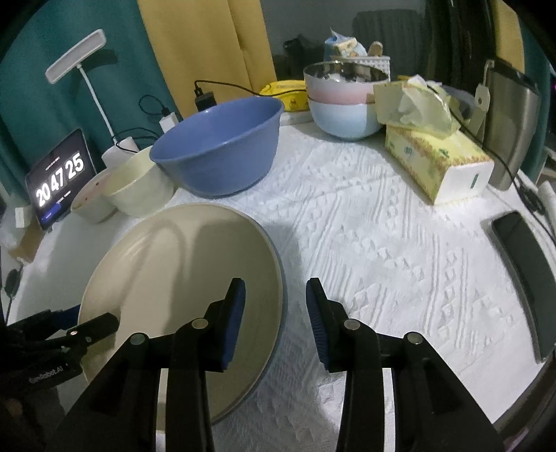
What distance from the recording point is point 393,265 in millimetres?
150

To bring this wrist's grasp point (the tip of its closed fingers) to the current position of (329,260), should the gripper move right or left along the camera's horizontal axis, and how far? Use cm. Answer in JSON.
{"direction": "right", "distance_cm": 4.2}

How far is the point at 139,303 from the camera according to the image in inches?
6.38

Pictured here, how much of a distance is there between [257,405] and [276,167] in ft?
0.846

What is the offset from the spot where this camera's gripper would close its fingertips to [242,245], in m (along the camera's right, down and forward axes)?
(-0.026, -0.022, 0.033)

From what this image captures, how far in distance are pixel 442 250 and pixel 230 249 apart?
0.183 metres

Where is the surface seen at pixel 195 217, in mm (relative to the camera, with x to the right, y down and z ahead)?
(-74, -9, 189)

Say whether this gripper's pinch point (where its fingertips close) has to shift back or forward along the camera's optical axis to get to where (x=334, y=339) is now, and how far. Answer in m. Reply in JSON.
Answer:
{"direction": "back", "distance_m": 0.059}

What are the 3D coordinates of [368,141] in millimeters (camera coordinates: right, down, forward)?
(135, -124, 273)

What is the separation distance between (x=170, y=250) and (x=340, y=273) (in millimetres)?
157

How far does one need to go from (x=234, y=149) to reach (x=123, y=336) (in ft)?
0.647

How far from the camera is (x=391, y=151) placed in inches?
9.25

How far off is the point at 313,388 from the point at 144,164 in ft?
1.189

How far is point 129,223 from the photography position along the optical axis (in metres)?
0.268

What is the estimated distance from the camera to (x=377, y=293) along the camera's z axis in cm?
13.9

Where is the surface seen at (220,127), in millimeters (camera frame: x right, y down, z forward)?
(-80, -145, 281)

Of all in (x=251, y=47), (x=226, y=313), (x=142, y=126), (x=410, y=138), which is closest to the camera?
(x=226, y=313)

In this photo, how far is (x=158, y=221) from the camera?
0.195 metres

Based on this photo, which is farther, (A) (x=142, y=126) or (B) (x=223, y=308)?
(A) (x=142, y=126)

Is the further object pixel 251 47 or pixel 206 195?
pixel 251 47

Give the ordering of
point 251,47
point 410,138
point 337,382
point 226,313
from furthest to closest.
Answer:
point 251,47 → point 410,138 → point 337,382 → point 226,313

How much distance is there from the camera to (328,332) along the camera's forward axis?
0.242ft

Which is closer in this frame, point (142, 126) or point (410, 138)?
point (410, 138)

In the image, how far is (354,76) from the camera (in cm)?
24.2

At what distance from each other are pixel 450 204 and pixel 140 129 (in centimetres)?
59.1

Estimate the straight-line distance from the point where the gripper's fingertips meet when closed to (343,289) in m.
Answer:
0.054

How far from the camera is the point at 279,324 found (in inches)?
4.19
